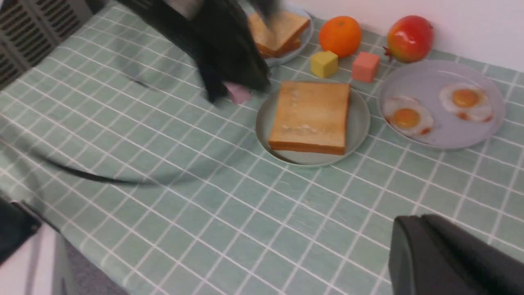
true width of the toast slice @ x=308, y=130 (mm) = 111
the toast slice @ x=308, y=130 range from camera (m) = 0.566
